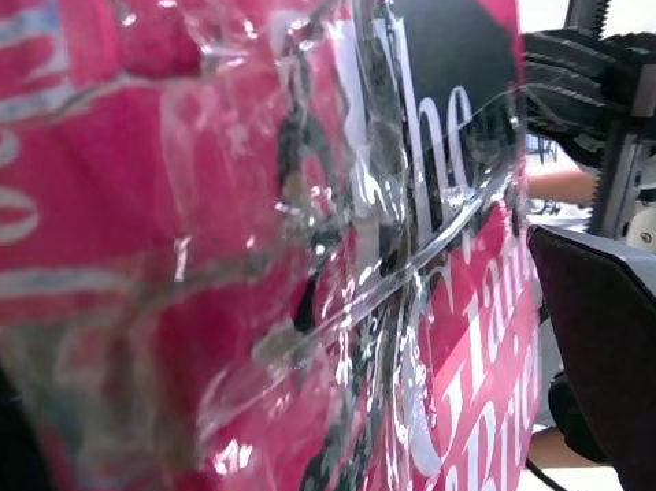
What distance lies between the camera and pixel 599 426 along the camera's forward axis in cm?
8.6

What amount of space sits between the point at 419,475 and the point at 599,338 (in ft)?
0.163

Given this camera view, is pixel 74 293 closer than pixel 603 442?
Yes

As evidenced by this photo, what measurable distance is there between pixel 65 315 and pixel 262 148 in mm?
35

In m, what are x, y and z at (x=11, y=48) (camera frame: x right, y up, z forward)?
(-0.036, 0.022, 0.058)

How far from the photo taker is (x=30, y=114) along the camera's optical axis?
0.060m

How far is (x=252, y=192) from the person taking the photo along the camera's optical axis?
0.078 metres

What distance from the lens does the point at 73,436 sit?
6.3 cm

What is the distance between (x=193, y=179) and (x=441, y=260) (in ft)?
0.204

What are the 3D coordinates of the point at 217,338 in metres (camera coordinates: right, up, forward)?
(-0.015, -0.013, 0.075)

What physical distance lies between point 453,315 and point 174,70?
84mm

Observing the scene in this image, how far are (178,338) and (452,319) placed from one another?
72mm

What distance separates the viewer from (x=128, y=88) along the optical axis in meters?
0.063

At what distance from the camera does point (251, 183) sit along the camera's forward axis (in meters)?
0.078

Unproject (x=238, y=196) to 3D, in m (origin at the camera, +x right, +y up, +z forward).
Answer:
(-0.013, 0.007, 0.077)

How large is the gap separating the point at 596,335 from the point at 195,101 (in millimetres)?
69

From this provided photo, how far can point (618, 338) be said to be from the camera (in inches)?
3.14

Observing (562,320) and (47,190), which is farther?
(562,320)

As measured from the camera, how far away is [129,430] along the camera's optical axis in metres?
0.064

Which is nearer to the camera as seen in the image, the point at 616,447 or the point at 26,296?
the point at 26,296

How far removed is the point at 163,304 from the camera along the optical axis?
6.8cm
